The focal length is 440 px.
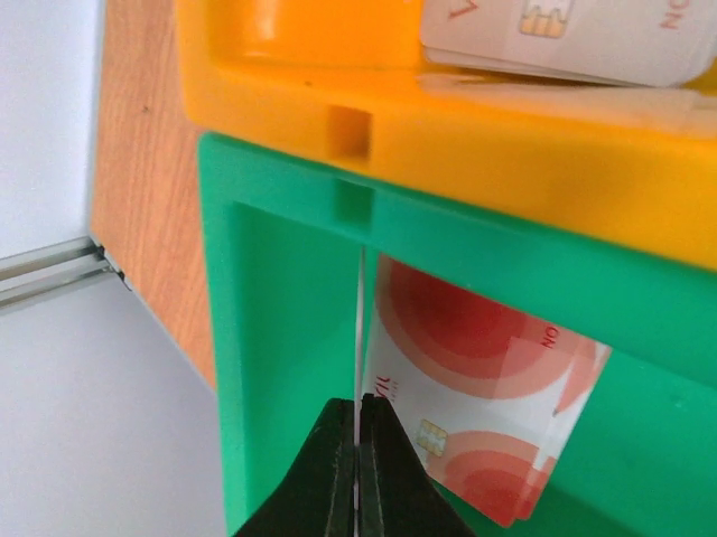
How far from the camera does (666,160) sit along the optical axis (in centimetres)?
3.6

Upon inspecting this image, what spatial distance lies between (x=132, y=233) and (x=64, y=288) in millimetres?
130

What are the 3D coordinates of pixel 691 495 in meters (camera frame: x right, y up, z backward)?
(0.091, -0.062, -0.117)

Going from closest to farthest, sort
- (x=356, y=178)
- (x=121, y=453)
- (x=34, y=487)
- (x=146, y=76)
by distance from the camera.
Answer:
(x=356, y=178) → (x=146, y=76) → (x=34, y=487) → (x=121, y=453)

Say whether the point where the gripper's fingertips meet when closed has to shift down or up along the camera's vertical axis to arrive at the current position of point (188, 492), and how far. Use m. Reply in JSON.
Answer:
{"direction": "down", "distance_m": 0.124}

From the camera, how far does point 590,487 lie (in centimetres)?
13.4

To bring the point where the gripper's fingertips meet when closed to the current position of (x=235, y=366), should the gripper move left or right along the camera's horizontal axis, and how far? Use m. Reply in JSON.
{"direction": "left", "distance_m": 0.025}

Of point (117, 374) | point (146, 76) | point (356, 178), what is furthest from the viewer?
point (117, 374)

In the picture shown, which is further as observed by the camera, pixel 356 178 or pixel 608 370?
pixel 608 370

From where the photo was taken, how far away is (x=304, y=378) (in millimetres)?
111

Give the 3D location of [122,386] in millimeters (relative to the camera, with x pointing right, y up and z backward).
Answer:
(-175, -92, -329)

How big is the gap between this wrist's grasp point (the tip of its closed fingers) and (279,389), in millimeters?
21

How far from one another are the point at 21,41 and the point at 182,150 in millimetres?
109

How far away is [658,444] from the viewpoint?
118 millimetres

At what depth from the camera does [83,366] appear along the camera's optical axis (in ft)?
1.066

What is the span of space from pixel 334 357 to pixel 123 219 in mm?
217

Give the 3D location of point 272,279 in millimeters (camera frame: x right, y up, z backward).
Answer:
(-16, -3, -87)

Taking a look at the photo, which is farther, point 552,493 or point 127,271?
point 127,271

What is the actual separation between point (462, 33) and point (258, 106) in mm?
57

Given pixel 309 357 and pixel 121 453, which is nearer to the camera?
pixel 309 357

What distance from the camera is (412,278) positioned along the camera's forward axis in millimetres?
115

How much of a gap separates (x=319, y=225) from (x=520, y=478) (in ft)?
0.315

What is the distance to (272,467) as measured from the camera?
11.3 centimetres

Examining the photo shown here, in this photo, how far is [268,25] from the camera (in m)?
0.066

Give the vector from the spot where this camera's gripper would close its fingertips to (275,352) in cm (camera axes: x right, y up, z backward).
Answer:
(-1.8, 1.4, -0.2)

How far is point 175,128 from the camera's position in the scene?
8.27 inches

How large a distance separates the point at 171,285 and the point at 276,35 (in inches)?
8.89
